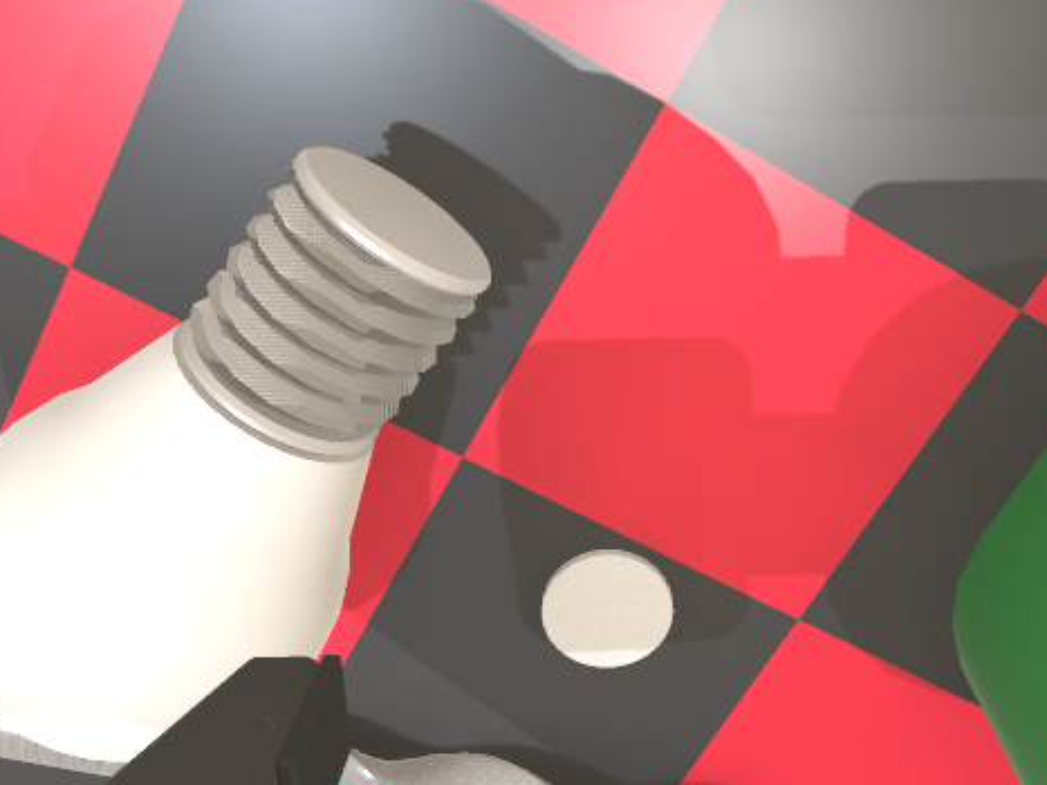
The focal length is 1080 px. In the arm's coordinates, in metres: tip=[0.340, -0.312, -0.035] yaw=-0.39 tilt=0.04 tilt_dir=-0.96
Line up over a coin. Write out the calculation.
Coin: pixel (606, 608)
Where the gripper would land: (694, 422)
Offset right in the image ≈ -0.013 m
Offset up in the image ≈ -0.030 m
Image right, in the arm's axes = (cos(yaw), sin(yaw)) = (cos(-0.39), sin(-0.39)) = (0.925, -0.380)
Image up, in the arm's axes = (-sin(yaw), cos(yaw)) = (0.380, 0.925)
Move = offset right · image right + offset up · image up = -0.013 · (0.925, -0.380) + (-0.030) · (0.380, 0.925) = (-0.023, -0.023) m
New position = tip + move = (0.340, -0.312) + (-0.023, -0.023) = (0.317, -0.335) m
Length of the move = √((-0.023)² + (-0.023)²) = 0.033 m
Already lined up (within 0.02 m)? 0.033 ≥ 0.02, so no
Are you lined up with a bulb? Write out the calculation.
Bulb: pixel (202, 472)
Where the gripper would land: (694, 422)
Offset right in the image ≈ -0.055 m
Offset up in the image ≈ 0.013 m, ignoring height (the point only appears below the landing spot because of the viewpoint)
Image right, in the arm's axes = (cos(yaw), sin(yaw)) = (cos(-0.39), sin(-0.39)) = (0.925, -0.380)
Image up, in the arm's axes = (-sin(yaw), cos(yaw)) = (0.380, 0.925)
Move = offset right · image right + offset up · image up = -0.055 · (0.925, -0.380) + 0.013 · (0.380, 0.925) = (-0.046, 0.033) m
New position = tip + move = (0.340, -0.312) + (-0.046, 0.033) = (0.294, -0.279) m
Length of the move = √((-0.046)² + 0.033²) = 0.057 m
Lined up (within 0.02 m)? 0.057 ≥ 0.02, so no
